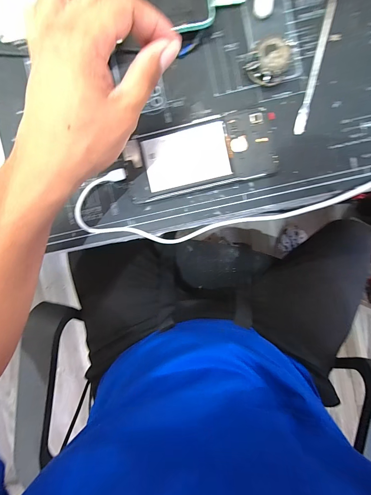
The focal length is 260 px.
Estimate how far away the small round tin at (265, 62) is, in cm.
25.7
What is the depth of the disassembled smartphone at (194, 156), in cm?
27.4
